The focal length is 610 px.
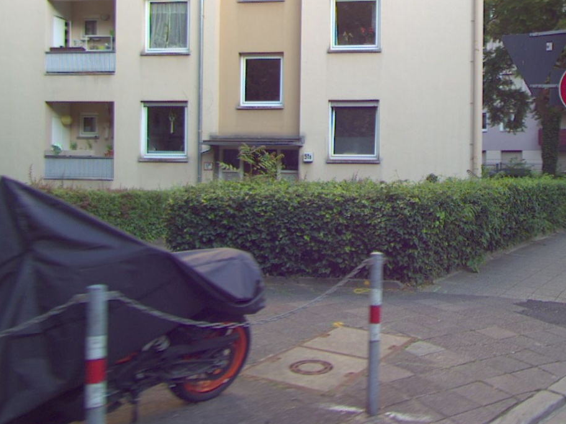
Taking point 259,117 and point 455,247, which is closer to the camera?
point 455,247

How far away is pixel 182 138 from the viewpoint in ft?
55.7

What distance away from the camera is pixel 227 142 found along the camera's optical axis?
1685 cm

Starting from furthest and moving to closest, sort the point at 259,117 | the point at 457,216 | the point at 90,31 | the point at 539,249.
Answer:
the point at 90,31 → the point at 259,117 → the point at 539,249 → the point at 457,216

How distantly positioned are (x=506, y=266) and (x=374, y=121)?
7.57 metres

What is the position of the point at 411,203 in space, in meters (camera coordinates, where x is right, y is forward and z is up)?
(1.56, 7.32, 0.10)

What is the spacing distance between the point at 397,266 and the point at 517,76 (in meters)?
2.69

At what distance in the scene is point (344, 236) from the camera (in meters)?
7.45

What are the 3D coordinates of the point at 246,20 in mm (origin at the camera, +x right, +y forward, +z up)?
(-958, 16441, 4959)

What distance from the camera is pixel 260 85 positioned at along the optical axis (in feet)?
66.0

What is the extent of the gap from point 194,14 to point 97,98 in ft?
13.8

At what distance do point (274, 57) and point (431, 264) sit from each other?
12.4 meters

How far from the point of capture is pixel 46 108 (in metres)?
18.1

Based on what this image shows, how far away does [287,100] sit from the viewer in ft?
53.6

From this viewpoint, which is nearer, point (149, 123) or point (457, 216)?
point (457, 216)

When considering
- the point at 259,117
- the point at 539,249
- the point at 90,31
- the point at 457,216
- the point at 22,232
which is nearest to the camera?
the point at 22,232

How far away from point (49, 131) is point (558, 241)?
14.1 metres

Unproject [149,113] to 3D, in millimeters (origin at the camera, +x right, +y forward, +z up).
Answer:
(-3917, 18893, 2887)

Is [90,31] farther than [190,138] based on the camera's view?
Yes

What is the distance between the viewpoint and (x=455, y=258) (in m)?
8.58

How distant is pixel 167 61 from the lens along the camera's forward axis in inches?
661

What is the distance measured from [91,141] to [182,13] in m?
4.72

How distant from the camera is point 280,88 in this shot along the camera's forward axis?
1640 centimetres
